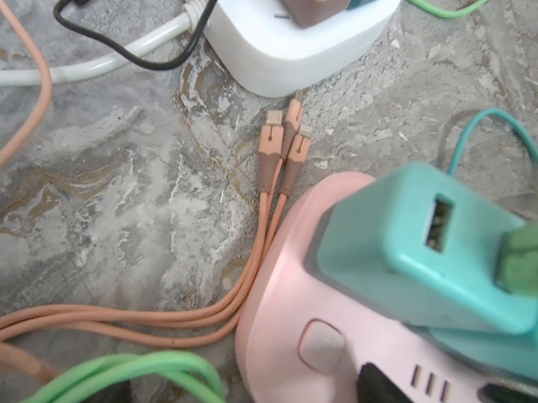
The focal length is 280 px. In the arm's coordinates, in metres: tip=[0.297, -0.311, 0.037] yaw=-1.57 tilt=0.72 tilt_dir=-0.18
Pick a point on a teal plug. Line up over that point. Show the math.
Teal plug: at (411, 239)
Going straight down, the gripper lands at: (241, 382)
Error right in the picture ≈ 0.029 m
Error up in the picture ≈ 0.037 m
Picture right, in the arm's axes = (cos(yaw), sin(yaw)) = (cos(-1.57), sin(-1.57)) = (0.001, -1.000)
Picture up, in the arm's axes = (-sin(yaw), cos(yaw)) = (1.000, 0.001)
Move = error right × picture right + error up × picture up = 0.029 × (0.001, -1.000) + 0.037 × (1.000, 0.001) = (0.037, -0.029) m
Target = tip + move = (0.297, -0.311) + (0.037, -0.029) = (0.334, -0.340) m
Distance to move = √(0.037² + (-0.029)²) = 0.047 m
Lined up already (within 0.02 m)? 0.047 ≥ 0.02, so no
